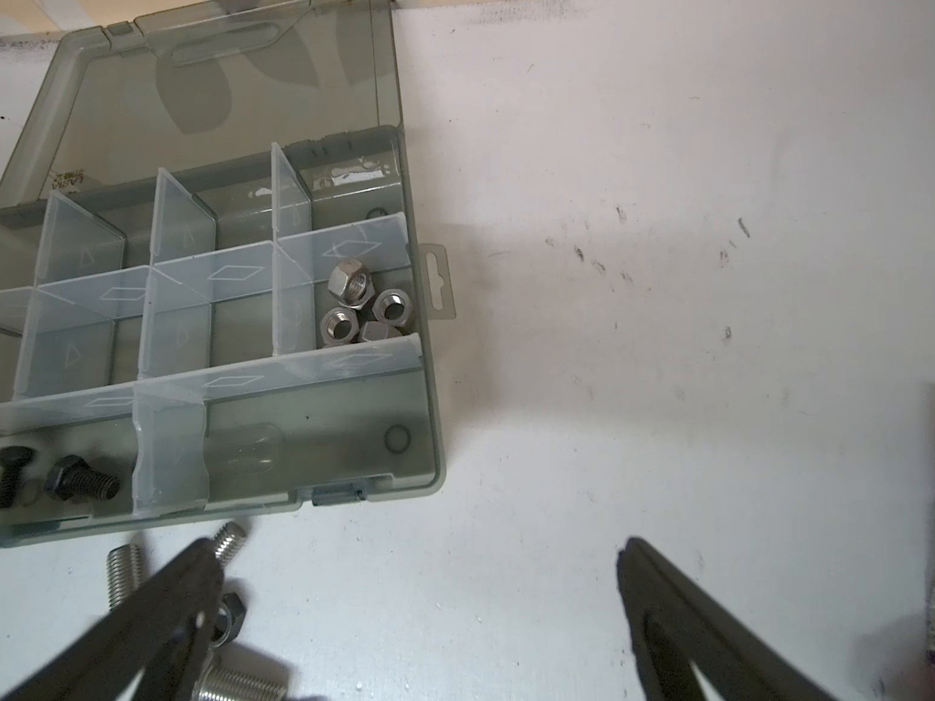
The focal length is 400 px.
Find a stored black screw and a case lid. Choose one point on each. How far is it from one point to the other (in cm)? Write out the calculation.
Stored black screw: at (71, 477), depth ≈ 24.4 cm
Case lid: at (179, 88), depth ≈ 36.3 cm
Difference in the image plane ≈ 28.9 cm
Depth difference = 36.3 - 24.4 = 11.9 cm
Distance = √(difference in the image plane² + depth difference²) = √(28.9² + 11.9²) = 31.3 cm
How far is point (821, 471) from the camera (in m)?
0.203
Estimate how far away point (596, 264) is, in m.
0.252
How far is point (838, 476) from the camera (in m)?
0.202
